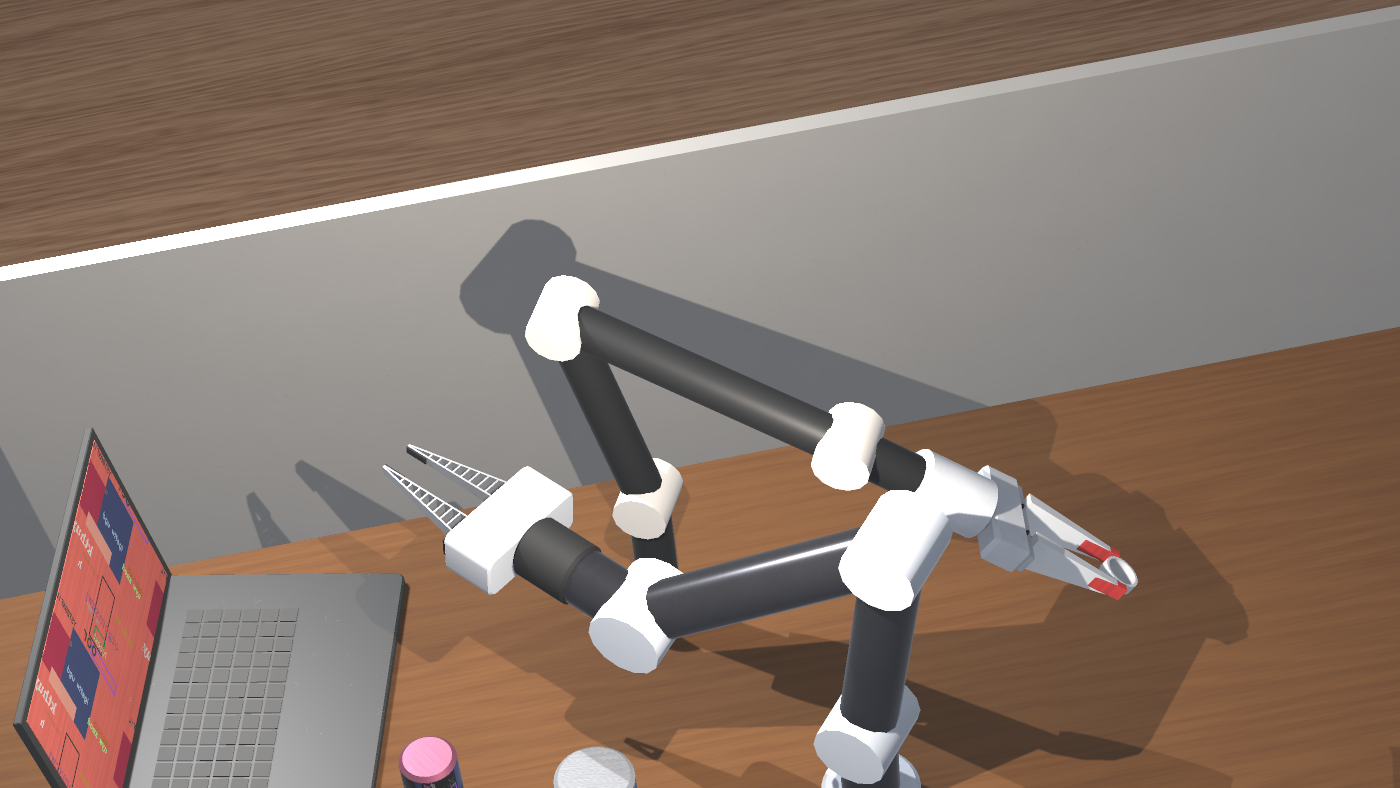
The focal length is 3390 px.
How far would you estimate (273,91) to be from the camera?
4870 millimetres

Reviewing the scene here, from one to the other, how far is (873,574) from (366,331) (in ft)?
2.621

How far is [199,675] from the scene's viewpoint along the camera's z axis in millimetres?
3289

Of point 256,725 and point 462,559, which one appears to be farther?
point 256,725

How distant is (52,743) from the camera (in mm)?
3046

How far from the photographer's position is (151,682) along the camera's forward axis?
3288 mm

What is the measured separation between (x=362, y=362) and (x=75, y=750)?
21.74 inches

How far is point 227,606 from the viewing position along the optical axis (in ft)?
10.986

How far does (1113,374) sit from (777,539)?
51.1 cm

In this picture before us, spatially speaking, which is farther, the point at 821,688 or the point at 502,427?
the point at 502,427

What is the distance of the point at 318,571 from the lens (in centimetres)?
338.8

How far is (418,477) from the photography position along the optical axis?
11.755 ft

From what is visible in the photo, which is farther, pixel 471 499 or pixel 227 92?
pixel 227 92

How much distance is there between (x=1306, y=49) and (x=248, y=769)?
126.4 centimetres

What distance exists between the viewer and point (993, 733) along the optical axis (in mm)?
3183

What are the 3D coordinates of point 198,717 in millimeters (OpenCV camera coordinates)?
(-482, 311, 3252)

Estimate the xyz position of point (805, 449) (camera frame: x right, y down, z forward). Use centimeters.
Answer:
(9.2, 4.8, 295.6)
